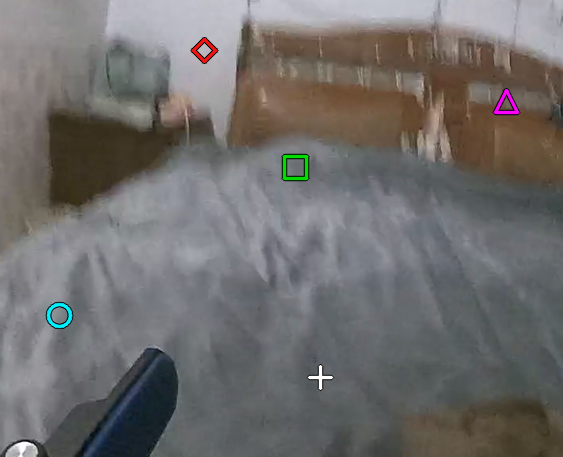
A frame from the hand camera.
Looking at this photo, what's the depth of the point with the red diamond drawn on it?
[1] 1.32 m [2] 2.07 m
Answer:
[2]
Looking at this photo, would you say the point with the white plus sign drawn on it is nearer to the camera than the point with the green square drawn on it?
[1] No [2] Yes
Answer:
[2]
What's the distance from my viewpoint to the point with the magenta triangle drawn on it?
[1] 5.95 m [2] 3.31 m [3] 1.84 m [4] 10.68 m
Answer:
[3]
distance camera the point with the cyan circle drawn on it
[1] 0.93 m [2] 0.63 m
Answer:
[2]
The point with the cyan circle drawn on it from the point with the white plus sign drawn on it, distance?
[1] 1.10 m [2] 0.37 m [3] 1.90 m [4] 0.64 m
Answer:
[2]
